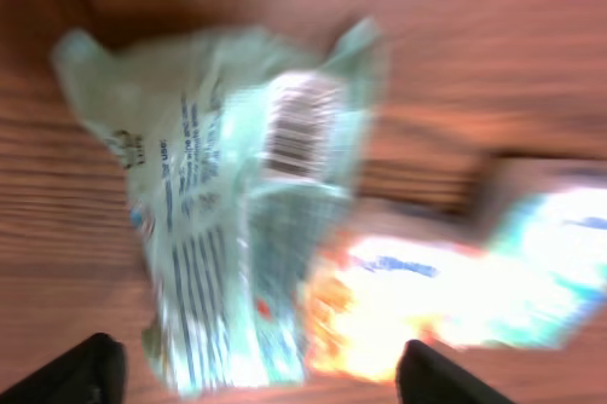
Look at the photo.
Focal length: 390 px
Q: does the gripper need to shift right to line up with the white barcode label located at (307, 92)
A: yes
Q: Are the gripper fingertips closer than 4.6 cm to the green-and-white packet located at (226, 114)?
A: no
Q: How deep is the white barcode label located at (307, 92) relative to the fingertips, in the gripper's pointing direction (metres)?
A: 0.022
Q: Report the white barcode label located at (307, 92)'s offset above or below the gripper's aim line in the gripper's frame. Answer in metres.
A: up: 0.059
